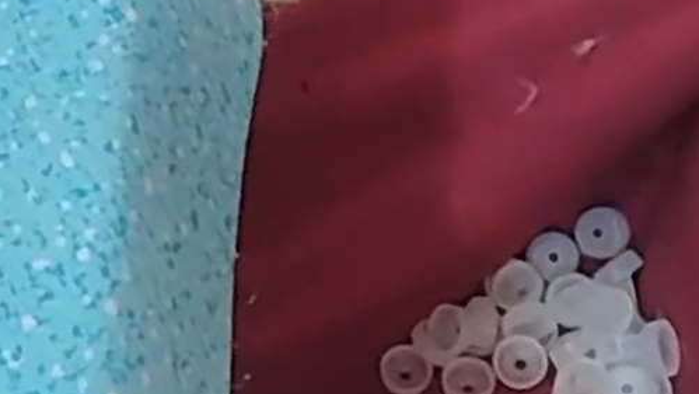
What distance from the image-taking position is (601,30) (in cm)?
33.6

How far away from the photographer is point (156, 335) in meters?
0.168

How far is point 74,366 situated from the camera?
157 mm

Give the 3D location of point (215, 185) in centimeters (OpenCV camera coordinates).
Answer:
(-2.5, -0.2, 19.6)

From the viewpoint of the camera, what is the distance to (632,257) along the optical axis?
34.7cm

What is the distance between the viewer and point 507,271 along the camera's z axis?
0.356 meters

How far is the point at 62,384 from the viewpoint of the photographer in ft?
0.510

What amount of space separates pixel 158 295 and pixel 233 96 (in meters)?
0.049

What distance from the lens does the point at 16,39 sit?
17.9 cm

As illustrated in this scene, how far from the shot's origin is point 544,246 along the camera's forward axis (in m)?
0.357

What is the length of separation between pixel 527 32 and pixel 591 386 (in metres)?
0.111

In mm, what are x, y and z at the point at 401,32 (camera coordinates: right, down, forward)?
(17, -54, 357)

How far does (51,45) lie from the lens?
0.179 m

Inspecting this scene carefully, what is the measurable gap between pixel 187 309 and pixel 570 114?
0.576 ft

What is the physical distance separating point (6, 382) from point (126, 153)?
4.2 cm

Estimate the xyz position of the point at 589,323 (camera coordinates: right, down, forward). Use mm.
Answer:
(74, 39, 338)
